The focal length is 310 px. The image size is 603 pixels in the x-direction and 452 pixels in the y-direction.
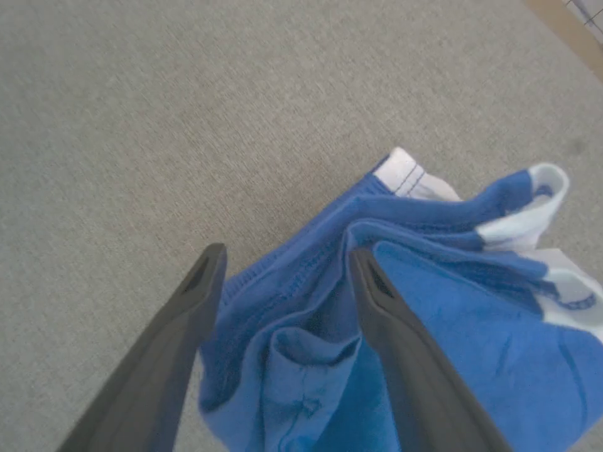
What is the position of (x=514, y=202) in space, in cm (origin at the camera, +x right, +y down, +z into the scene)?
(7.1, -0.8, 10.9)

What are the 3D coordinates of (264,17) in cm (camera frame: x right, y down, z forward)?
(-2.3, -13.0, 18.8)

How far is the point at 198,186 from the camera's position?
0.168 metres

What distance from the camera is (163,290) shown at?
0.160 m

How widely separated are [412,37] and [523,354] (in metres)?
0.183

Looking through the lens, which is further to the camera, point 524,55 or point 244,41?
point 524,55

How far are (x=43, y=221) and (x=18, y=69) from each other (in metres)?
0.102

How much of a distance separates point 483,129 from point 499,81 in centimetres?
3.7

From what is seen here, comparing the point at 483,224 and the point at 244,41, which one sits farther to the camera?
the point at 244,41

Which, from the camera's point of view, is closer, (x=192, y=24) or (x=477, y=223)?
(x=477, y=223)

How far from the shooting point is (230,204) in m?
0.168

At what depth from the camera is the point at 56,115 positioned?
0.172 m

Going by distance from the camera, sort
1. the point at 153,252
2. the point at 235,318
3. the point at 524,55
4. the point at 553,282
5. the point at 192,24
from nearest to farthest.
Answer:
the point at 553,282, the point at 235,318, the point at 153,252, the point at 192,24, the point at 524,55

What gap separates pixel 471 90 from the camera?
19.4 cm

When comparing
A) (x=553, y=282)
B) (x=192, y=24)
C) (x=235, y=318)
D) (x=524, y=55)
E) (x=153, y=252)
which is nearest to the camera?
(x=553, y=282)

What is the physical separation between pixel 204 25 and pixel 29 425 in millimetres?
252

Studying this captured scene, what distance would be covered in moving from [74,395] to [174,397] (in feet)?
0.452

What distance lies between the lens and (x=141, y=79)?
0.176 m

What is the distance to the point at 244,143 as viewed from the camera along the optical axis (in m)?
0.174

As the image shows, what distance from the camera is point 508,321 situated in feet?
0.400

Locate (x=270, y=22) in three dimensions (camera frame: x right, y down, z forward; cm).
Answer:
(-1.9, -12.5, 18.8)

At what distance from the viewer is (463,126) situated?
18.8cm

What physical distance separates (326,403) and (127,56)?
21.3cm
